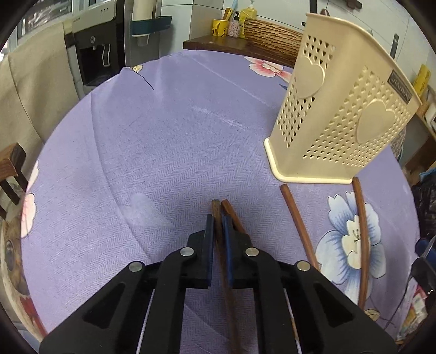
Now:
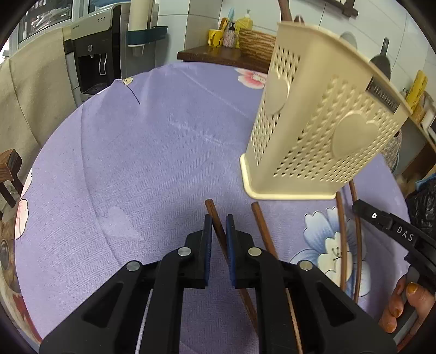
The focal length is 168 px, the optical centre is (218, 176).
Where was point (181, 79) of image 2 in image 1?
[194, 66]
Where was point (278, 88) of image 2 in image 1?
[311, 74]
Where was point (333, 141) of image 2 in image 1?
[358, 126]
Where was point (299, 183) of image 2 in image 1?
[323, 166]
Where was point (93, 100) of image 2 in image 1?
[102, 87]
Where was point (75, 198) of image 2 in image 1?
[91, 187]
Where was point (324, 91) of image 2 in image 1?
[356, 79]
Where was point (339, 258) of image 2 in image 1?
[359, 239]
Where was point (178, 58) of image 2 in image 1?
[184, 47]
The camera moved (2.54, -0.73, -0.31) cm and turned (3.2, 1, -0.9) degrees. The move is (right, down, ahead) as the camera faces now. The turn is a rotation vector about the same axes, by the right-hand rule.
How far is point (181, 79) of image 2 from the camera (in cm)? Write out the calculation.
Same point in image 1: (194, 66)
Lens distortion: too large to triangulate
Estimated depth ≈ 30.7 cm
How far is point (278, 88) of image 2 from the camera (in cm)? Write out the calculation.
Same point in image 1: (311, 74)
Lens distortion: too large to triangulate
Estimated depth ≈ 10.0 cm
